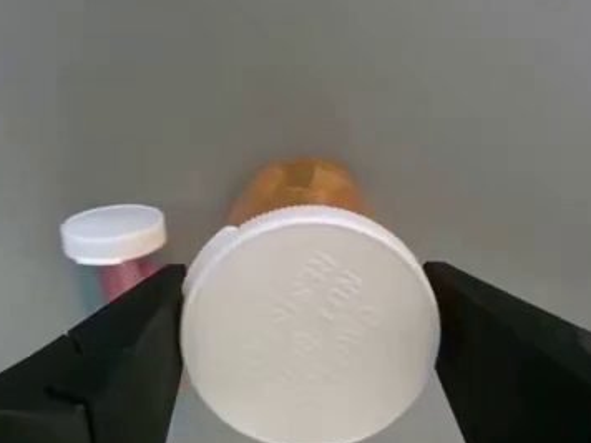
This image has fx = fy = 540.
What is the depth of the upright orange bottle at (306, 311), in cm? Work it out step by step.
Physical size ≈ 4.1 cm
Endpoints: (199, 396), (399, 239)
Size in pixels = √((399 - 199)² + (396 - 239)²) = 254 px
Depth = focal length × physical size / size in pixels = 540 × 4.1 / 254 = 8.7 cm
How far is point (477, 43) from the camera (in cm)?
13.5
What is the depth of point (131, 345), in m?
0.071
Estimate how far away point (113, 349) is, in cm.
7.0
